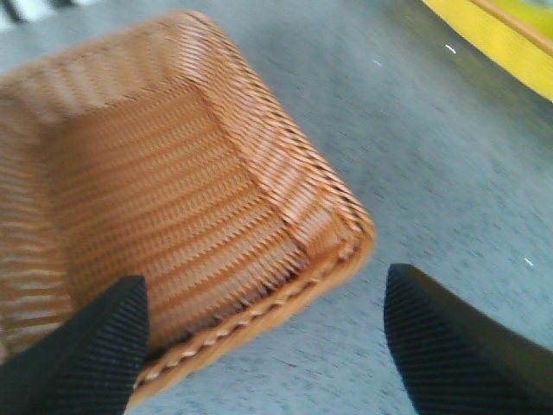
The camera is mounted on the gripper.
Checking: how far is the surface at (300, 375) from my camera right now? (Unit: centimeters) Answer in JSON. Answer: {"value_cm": 28.7}
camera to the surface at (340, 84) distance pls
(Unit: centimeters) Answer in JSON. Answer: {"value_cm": 45.0}
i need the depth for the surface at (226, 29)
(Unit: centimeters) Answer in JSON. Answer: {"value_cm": 52.7}
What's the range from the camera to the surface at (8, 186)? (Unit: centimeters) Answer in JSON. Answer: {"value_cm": 34.7}
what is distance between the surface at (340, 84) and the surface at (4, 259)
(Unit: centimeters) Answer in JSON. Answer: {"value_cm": 33.9}
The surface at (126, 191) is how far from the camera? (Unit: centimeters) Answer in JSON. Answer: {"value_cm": 37.2}
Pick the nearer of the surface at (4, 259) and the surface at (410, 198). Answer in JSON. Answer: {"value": "surface at (4, 259)"}
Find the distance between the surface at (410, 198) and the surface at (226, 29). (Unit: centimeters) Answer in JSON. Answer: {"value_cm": 31.7}
